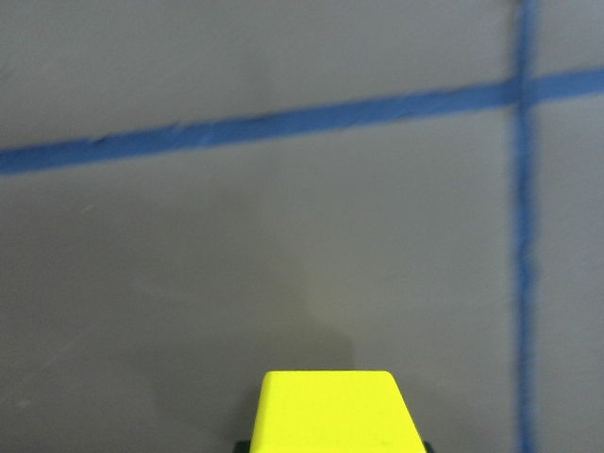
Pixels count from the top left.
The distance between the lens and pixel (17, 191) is 171 mm.
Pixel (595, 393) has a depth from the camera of 190 mm.
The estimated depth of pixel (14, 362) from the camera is 179 mm.
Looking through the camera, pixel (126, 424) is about 184 mm away.
